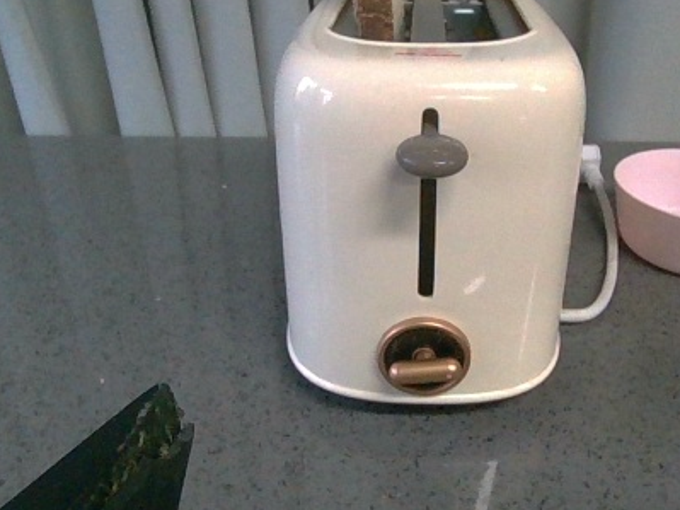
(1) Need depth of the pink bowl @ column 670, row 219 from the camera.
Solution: 15.6 inches
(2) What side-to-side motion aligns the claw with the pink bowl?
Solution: right 6.1 inches
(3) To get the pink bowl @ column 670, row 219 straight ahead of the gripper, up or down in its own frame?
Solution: down
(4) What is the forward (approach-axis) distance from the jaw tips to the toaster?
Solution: 5.2 inches
